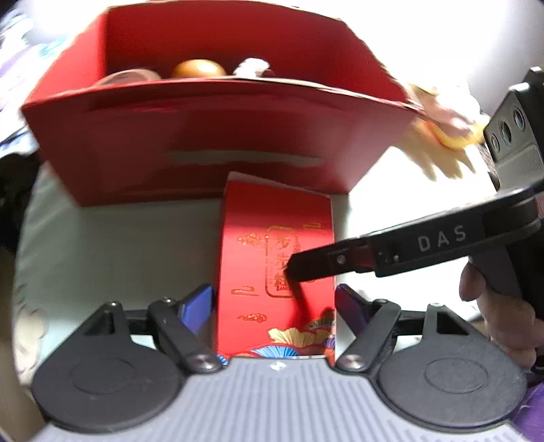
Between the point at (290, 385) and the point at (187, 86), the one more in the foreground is the point at (290, 385).
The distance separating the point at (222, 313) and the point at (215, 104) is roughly 12 centimetres.
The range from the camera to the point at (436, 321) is 8 centimetres.
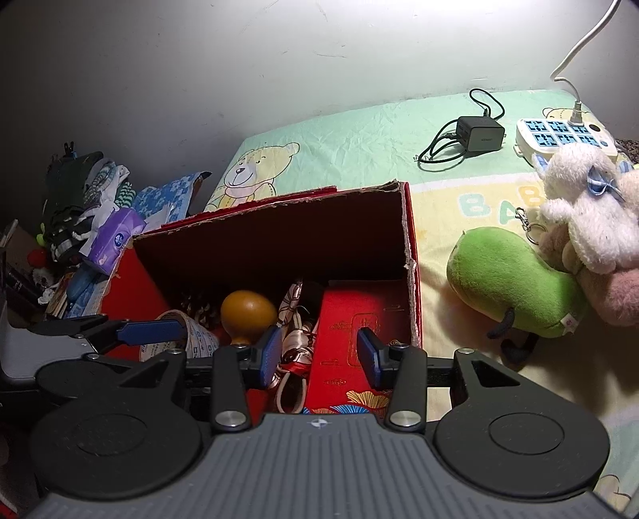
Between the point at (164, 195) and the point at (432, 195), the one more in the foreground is the point at (432, 195).
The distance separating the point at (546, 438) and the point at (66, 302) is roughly 83 centimetres.
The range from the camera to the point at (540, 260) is 20 centimetres.
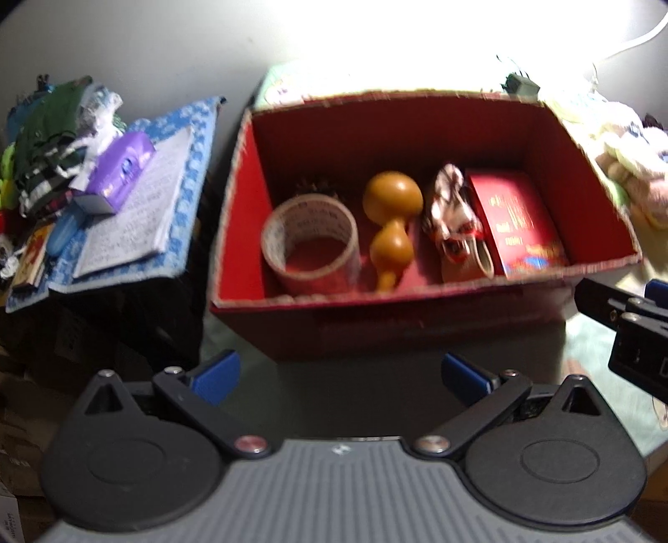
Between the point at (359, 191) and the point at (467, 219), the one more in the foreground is the point at (467, 219).
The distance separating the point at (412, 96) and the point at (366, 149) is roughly 7 centimetres.
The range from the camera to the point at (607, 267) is 14 centimetres.
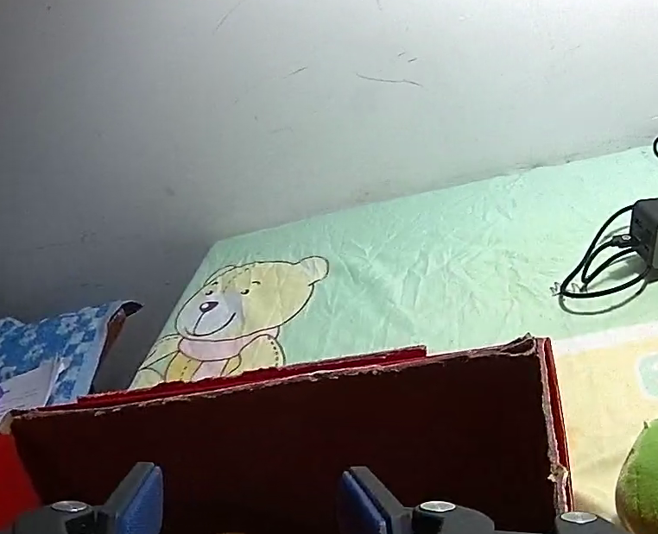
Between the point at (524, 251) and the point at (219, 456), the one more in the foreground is the point at (219, 456).
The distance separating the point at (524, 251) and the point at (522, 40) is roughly 21 centimetres.
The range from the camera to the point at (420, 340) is 48 centimetres.
